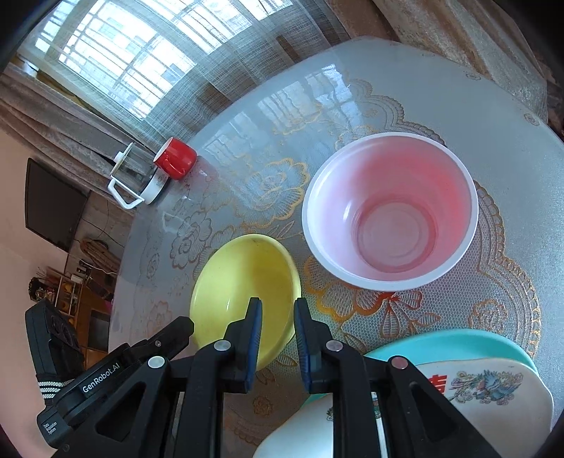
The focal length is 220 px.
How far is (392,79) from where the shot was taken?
22.4 cm

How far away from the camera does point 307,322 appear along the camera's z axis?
0.10m

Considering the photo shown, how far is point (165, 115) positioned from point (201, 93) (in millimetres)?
191

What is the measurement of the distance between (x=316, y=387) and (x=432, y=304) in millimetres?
106

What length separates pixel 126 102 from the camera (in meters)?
0.69

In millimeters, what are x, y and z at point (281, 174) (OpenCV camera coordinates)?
(6, -91, 264)

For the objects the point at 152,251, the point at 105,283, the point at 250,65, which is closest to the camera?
the point at 152,251

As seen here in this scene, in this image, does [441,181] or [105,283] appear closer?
[441,181]

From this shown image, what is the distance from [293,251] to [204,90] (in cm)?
91.0

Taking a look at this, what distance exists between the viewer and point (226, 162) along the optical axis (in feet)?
1.22

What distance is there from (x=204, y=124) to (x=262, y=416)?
101.7 cm

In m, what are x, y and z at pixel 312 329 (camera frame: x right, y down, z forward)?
(0.016, 0.037, 0.090)

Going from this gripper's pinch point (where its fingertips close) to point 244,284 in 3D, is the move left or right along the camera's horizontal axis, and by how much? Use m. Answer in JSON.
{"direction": "left", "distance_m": 0.032}

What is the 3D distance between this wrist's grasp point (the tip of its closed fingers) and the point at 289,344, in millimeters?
59

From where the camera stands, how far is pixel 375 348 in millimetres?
128

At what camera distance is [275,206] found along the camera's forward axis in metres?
0.24

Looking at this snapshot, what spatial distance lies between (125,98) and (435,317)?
4.238 ft

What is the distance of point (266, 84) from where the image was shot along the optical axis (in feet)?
1.59

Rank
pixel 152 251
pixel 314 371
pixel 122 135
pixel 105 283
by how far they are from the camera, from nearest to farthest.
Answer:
pixel 314 371
pixel 152 251
pixel 122 135
pixel 105 283

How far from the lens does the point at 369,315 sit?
141 mm

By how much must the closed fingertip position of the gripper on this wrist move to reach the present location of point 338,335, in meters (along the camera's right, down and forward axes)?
(0.045, 0.030, 0.018)

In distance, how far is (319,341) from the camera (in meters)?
0.08

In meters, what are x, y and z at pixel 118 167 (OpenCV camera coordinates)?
(-0.430, -0.213, 0.442)

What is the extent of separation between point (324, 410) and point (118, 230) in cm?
179.3

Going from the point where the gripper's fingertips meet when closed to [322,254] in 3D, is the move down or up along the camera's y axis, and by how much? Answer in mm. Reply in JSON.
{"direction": "up", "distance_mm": 32}

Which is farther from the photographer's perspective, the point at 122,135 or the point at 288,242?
the point at 122,135

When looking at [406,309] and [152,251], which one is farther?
[152,251]
